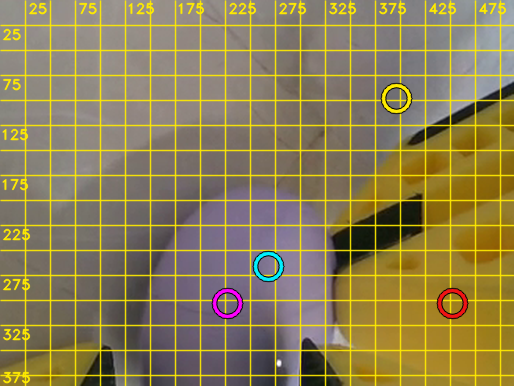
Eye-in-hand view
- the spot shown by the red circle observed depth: 98 mm
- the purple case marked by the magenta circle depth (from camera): 91 mm
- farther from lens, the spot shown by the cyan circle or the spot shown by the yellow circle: the spot shown by the yellow circle
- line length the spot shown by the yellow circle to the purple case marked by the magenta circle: 97 mm
